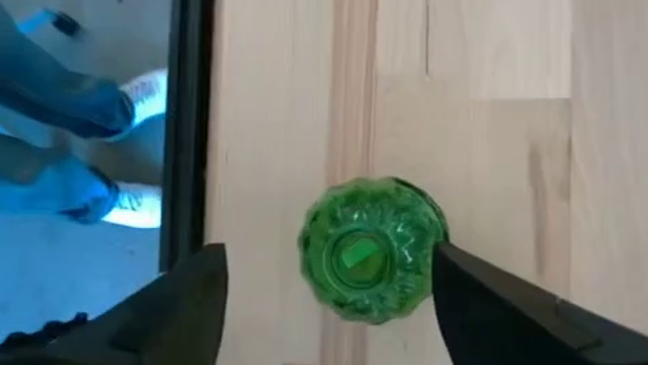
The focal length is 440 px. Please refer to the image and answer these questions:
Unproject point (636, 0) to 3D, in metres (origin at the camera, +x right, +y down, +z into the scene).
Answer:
(0.146, -0.085, 0.216)

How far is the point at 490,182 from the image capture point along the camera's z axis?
8.86 inches

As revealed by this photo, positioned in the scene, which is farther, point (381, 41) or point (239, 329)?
point (381, 41)

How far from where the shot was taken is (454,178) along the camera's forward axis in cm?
22.9

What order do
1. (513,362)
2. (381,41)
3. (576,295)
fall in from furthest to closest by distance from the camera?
(381,41)
(576,295)
(513,362)

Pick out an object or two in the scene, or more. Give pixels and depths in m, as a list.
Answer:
- green vase (373,250): 0.179 m

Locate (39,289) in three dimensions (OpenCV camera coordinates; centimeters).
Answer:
(-77.9, 29.4, 114.2)

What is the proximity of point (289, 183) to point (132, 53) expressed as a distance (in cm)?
107.3

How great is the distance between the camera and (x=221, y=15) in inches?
10.33

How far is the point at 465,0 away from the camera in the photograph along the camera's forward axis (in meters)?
0.23

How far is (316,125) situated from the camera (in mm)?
246

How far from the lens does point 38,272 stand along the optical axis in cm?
114.5

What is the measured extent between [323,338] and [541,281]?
11.3cm

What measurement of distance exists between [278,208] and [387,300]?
94 mm

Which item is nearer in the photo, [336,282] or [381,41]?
[336,282]

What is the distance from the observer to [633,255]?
0.21m

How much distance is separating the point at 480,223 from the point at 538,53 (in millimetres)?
88

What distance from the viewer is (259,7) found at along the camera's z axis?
25.7 centimetres
